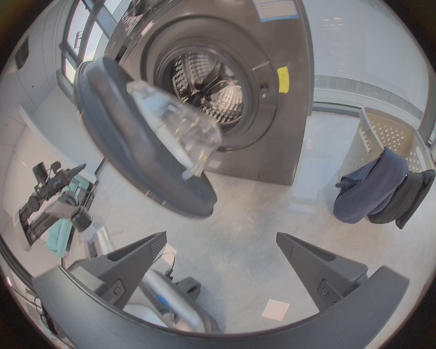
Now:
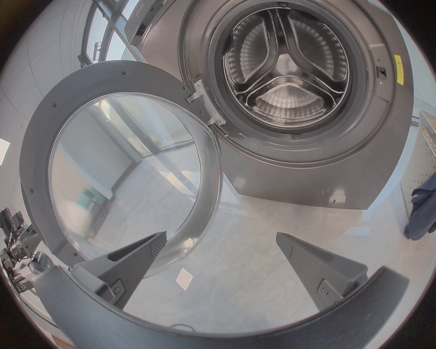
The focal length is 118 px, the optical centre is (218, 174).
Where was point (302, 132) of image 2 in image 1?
[225, 128]
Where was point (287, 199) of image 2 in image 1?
[229, 173]
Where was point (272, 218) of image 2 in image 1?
[219, 187]
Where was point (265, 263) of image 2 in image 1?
[210, 218]
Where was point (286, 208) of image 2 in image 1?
[230, 180]
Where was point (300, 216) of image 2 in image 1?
[238, 187]
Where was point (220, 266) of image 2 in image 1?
[182, 221]
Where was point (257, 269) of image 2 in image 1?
[205, 222]
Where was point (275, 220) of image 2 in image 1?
[221, 189]
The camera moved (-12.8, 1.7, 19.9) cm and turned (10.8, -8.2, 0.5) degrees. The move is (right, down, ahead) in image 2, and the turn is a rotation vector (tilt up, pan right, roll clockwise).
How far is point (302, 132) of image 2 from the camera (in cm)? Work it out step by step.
Match in image 1: (225, 128)
Lens distortion: too large to triangulate
Depth by eye ~ 25.9 cm
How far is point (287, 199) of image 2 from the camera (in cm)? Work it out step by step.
Match in image 1: (229, 173)
Lens distortion: too large to triangulate
Depth by eye ~ 43.8 cm
